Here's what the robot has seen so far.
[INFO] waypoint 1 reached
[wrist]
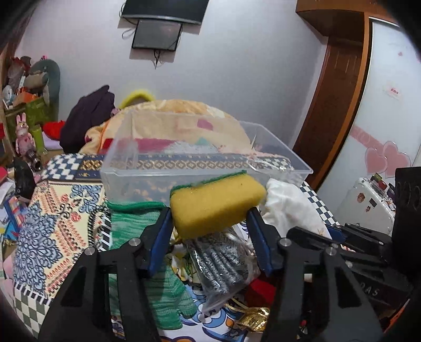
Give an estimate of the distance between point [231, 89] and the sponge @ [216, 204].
A string stretched from point [231, 89] to the sponge @ [216, 204] would measure 1.70 m.
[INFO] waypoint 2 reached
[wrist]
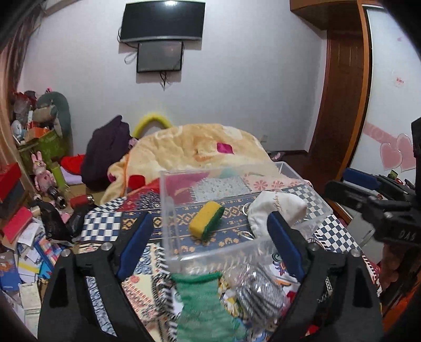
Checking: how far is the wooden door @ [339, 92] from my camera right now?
The range from the camera to the wooden door @ [339, 92] is 1.40 m.
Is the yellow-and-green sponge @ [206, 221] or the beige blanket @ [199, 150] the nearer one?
Of the yellow-and-green sponge @ [206, 221] and the beige blanket @ [199, 150], the shallower in depth is the yellow-and-green sponge.
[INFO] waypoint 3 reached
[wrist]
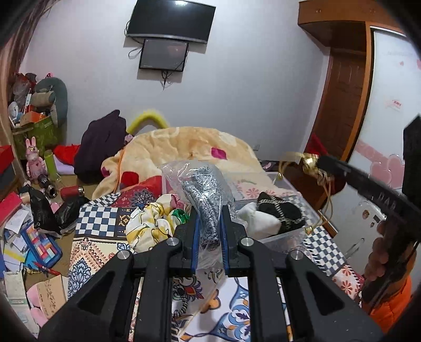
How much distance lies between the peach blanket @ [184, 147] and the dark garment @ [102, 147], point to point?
The real-world distance between the peach blanket @ [184, 147] and the dark garment @ [102, 147] is approximately 0.41 m.
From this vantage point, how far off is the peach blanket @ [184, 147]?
In camera coordinates, the peach blanket @ [184, 147] has a depth of 0.78 m.
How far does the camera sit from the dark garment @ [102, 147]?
The dark garment @ [102, 147] lies at roughly 0.64 m from the camera.
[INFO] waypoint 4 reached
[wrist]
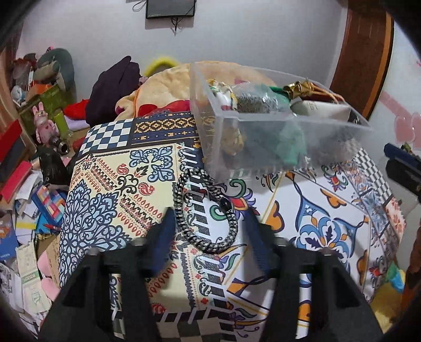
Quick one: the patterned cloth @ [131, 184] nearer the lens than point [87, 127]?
yes
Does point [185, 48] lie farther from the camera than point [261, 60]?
no
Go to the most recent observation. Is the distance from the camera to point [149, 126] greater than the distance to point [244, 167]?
yes
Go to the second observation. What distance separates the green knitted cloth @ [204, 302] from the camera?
The distance from the camera to the green knitted cloth @ [204, 302] is 0.12 m.
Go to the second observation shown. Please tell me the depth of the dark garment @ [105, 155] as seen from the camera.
From where the picture was taken, the dark garment @ [105, 155] is about 0.66 m away.
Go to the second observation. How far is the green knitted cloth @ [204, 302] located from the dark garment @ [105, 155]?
The real-world distance between the green knitted cloth @ [204, 302] and the dark garment @ [105, 155] is approximately 0.76 m.
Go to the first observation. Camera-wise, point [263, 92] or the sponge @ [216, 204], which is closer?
In the depth comparison of point [263, 92] and the sponge @ [216, 204], the closer one is the sponge @ [216, 204].
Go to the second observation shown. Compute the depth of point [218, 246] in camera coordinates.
The camera sees point [218, 246] at a depth of 0.23 m.
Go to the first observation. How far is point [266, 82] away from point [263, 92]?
The real-world distance between point [266, 82] and point [263, 92] is approximately 0.13 m.
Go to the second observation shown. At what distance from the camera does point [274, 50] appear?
From the lens, point [274, 50] is about 1.33 m away.
